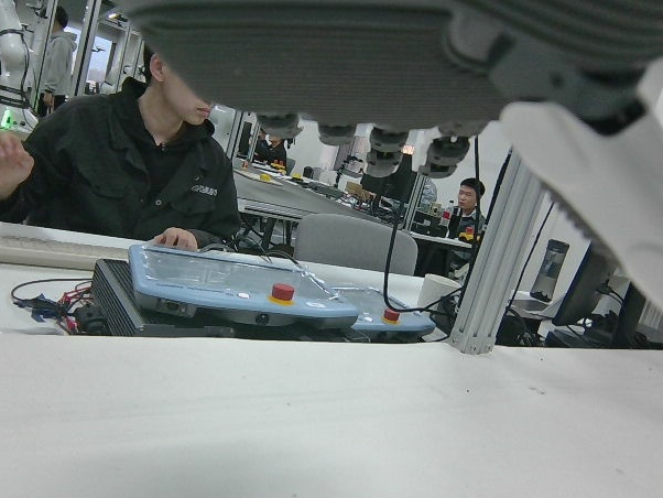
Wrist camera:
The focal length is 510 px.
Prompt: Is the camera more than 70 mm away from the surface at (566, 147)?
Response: Yes.

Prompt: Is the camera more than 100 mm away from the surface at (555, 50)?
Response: No.

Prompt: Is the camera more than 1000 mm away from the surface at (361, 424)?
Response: No.

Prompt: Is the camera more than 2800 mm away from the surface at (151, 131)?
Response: No.

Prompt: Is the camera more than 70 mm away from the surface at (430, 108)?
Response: Yes.

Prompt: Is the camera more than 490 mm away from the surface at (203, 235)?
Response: Yes.

